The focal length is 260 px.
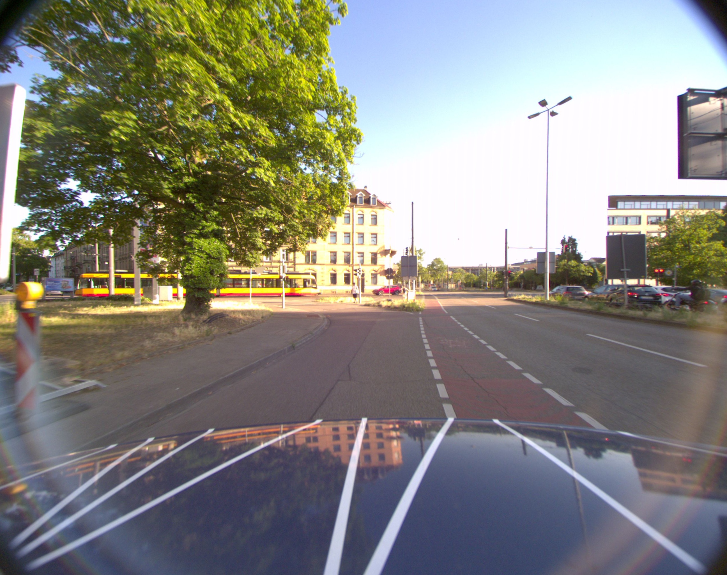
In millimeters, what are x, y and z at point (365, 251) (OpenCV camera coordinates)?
(80, -6783, 44261)

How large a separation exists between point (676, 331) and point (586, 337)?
338 cm

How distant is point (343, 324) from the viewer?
37.7 ft

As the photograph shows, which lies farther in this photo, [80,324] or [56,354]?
[80,324]

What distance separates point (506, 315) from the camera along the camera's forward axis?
1331 centimetres

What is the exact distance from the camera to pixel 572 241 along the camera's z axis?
6805 cm

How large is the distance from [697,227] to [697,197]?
5751 cm

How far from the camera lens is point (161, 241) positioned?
13.2 metres

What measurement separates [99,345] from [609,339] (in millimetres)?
13198

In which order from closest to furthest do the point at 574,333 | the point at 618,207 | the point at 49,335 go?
the point at 49,335
the point at 574,333
the point at 618,207

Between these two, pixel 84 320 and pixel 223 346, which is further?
pixel 84 320

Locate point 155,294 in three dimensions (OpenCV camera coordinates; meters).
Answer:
(-14.79, 0.33, 18.03)

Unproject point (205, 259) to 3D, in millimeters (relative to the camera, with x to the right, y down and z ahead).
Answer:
(-5379, -1025, 8598)

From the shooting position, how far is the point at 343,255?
43590mm

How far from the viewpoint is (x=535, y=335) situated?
8.31 metres

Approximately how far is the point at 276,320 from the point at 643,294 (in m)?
19.3

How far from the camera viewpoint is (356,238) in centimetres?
4398

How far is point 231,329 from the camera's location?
853 centimetres

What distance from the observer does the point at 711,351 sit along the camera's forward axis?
5.93 m

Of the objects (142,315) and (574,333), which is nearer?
(574,333)

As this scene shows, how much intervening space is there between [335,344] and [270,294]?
28.8 meters

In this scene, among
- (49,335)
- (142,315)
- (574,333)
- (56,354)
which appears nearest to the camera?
(56,354)

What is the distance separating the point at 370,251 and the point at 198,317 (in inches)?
1459
